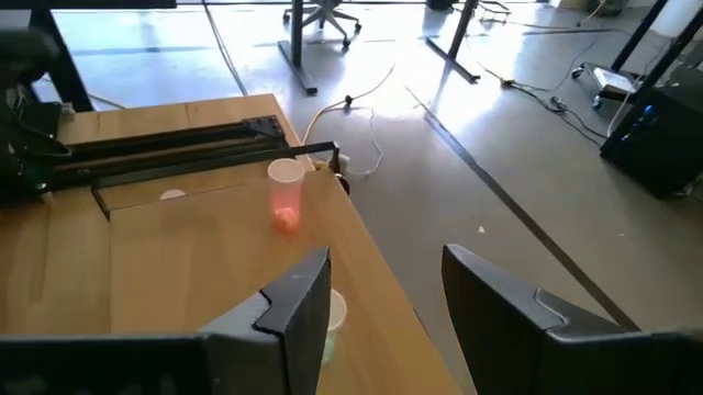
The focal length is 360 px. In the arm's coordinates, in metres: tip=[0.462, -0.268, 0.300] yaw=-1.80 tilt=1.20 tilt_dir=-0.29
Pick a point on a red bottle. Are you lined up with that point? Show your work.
Red bottle: pixel (283, 192)
Spot straight below the gripper: below the picture
Gap right in the picture ~ -0.053 m
Gap up in the picture ~ 0.134 m
Picture right, in the arm's axes = (cos(yaw), sin(yaw)) = (cos(-1.80), sin(-1.80)) = (-0.227, -0.974)
Picture up, in the arm's axes = (-sin(yaw), cos(yaw)) = (0.974, -0.227)
Move = gap right * picture right + gap up * picture up = -0.053 * (-0.227, -0.974) + 0.134 * (0.974, -0.227) = (0.143, 0.021) m
Goal = tip + move = (0.462, -0.268) + (0.143, 0.021) = (0.605, -0.247) m
Length of the move = sqrt(0.143**2 + 0.021**2) = 0.145 m
Lined up (within 0.02 m)? 0.145 >= 0.02, so no
